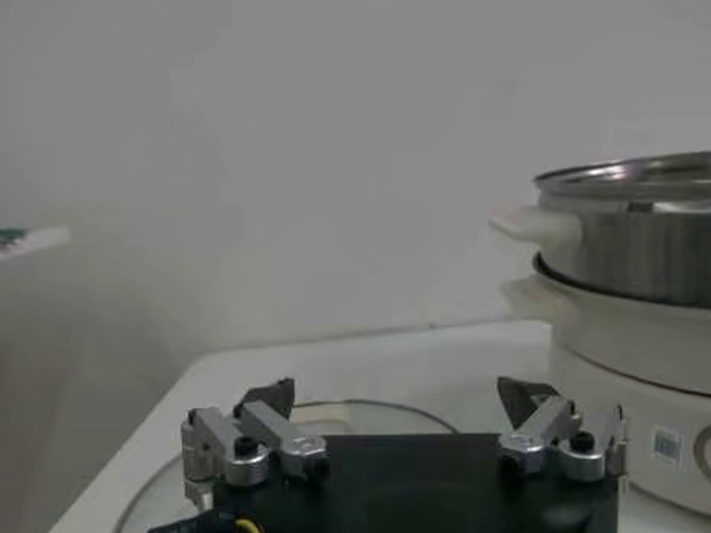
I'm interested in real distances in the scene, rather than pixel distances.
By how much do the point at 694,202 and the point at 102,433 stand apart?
82.9 cm

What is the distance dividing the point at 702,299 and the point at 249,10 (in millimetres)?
605

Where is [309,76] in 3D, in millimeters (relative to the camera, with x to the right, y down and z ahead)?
(-60, -248, 664)

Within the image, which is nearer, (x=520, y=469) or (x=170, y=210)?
(x=520, y=469)

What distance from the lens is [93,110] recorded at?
68.1 cm

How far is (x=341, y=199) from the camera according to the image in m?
0.699

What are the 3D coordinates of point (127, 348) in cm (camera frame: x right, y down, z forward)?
(-33.7, 12.2, 75.7)

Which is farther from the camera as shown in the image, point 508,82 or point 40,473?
point 40,473

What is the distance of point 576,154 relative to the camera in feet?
2.212

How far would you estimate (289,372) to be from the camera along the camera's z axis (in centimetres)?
63.9

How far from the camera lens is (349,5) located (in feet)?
2.111

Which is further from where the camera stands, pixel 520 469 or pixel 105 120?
pixel 105 120

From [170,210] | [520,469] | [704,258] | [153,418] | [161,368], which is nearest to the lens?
[520,469]

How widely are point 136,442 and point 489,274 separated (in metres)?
0.489

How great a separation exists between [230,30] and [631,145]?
1.809ft

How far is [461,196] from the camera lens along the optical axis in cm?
69.4

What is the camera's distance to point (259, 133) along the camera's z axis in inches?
26.84

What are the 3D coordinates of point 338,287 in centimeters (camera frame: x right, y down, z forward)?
(-2.3, 3.0, 72.8)

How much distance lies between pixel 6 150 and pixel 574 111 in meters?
0.766

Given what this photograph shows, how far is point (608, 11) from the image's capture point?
0.633m

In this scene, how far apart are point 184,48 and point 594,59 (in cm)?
53.3

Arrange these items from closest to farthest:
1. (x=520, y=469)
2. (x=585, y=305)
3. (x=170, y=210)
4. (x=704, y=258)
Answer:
(x=520, y=469)
(x=704, y=258)
(x=585, y=305)
(x=170, y=210)

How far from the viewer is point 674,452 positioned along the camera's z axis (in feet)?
1.027
